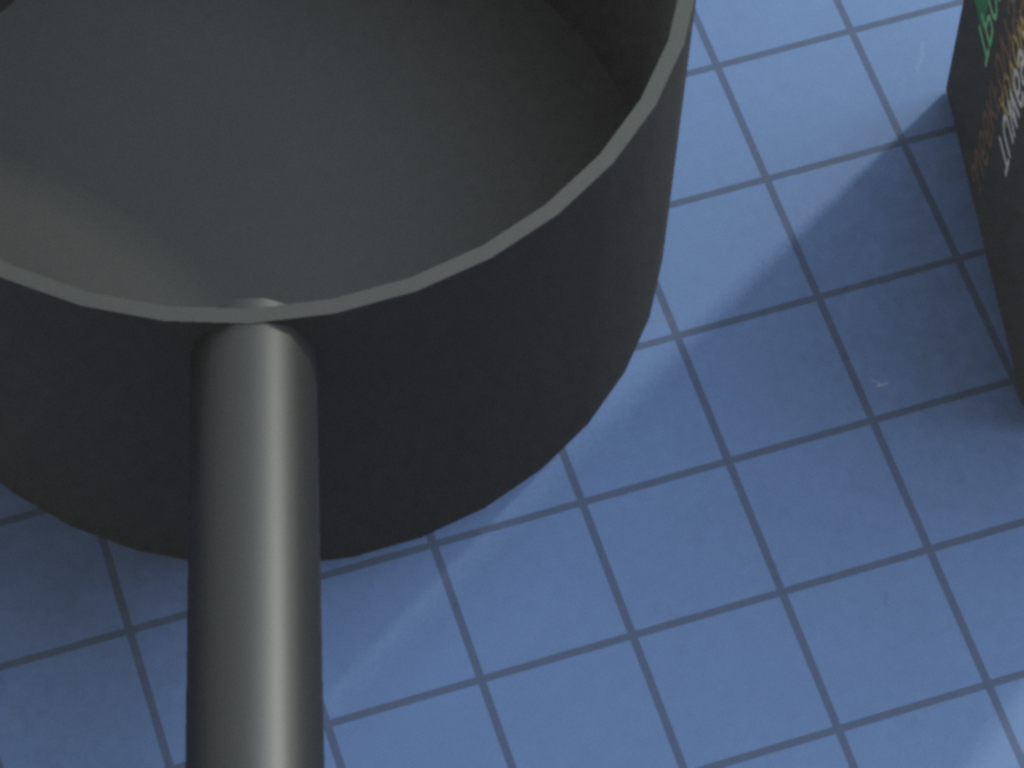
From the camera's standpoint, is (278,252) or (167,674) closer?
(167,674)

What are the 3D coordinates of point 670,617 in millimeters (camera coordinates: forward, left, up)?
(651, -31, -46)

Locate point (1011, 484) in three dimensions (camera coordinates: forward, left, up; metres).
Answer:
(0.666, -0.100, -0.020)

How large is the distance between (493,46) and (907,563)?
149mm

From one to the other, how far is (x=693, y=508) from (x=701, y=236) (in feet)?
0.214

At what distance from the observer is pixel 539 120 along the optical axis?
707 millimetres

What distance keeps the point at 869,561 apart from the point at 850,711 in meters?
0.033

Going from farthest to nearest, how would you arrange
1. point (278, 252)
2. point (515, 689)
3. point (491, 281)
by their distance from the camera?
point (278, 252) → point (515, 689) → point (491, 281)

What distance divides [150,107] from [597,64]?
9.6 cm

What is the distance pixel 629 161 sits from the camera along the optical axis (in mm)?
600

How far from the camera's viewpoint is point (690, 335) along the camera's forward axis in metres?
0.684

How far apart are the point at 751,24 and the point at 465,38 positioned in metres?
0.063

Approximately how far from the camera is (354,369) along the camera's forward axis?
0.593 meters

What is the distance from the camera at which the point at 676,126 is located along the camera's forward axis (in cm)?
63.8

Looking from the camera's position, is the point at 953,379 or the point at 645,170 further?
the point at 953,379

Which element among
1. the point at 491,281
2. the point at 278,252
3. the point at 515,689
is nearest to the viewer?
the point at 491,281

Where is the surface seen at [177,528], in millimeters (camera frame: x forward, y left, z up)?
(645, 65, -28)

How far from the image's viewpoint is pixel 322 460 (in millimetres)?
620

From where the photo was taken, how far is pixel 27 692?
64.2 centimetres

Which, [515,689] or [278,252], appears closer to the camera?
[515,689]

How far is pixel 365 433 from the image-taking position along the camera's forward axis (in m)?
0.615

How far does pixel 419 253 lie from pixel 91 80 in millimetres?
83

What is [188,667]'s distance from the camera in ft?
1.756
